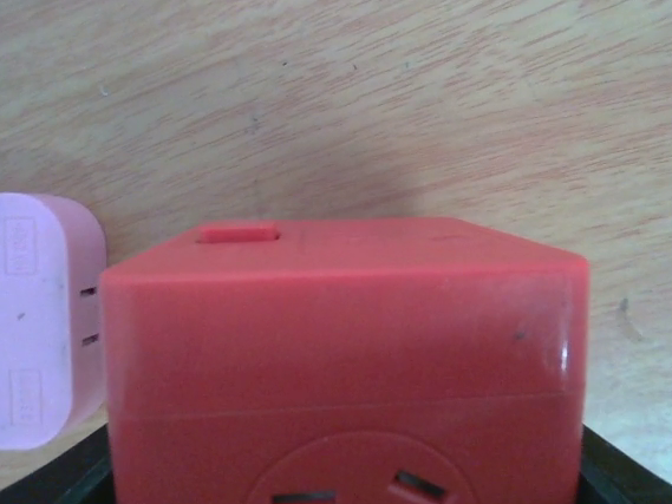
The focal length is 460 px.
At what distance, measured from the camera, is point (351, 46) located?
119 mm

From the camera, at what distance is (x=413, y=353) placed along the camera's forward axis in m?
0.052

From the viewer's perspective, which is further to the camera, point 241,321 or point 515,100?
point 515,100

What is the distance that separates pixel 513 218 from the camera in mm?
117

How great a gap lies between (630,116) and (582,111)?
1.2 centimetres

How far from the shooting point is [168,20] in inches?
4.88

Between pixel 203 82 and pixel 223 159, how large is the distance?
0.071ft

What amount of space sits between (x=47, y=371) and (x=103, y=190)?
0.161ft

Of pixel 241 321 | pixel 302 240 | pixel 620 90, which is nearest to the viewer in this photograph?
pixel 241 321

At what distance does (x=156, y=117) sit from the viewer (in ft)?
0.413

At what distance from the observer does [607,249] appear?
4.53 inches

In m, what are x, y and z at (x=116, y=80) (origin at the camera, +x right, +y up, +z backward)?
(-0.060, 0.047, -0.127)

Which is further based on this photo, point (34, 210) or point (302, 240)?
point (34, 210)

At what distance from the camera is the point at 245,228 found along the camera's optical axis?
0.082 meters

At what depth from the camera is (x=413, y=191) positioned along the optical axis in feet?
0.392

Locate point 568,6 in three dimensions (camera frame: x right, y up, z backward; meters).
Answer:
(0.058, 0.062, -0.113)

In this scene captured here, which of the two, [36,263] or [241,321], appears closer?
[241,321]

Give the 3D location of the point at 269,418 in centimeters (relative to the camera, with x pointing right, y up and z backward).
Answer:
(-0.7, -1.9, -5.2)

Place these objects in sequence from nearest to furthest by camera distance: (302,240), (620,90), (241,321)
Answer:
(241,321) < (302,240) < (620,90)

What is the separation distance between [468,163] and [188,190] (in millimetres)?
75

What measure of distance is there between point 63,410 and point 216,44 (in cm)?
10.2

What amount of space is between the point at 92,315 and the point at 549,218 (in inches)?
4.79

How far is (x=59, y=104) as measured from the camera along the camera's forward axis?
0.129 metres
